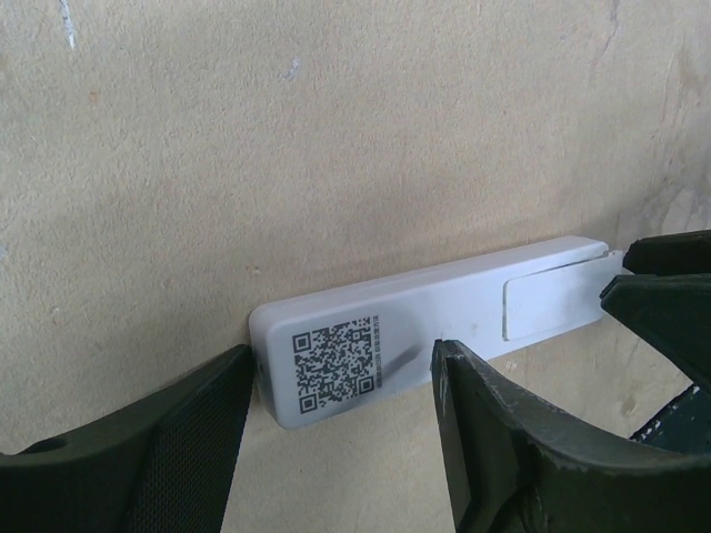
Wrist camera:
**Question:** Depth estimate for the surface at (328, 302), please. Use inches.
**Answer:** 5.6 in

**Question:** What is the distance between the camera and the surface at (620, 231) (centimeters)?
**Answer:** 23.1 cm

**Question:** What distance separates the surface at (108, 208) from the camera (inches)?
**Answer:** 5.0 in

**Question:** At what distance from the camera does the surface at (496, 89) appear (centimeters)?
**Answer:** 17.8 cm

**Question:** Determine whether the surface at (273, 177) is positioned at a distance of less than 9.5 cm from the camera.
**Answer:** Nope

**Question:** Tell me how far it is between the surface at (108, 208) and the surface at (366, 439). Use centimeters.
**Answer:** 12.0 cm

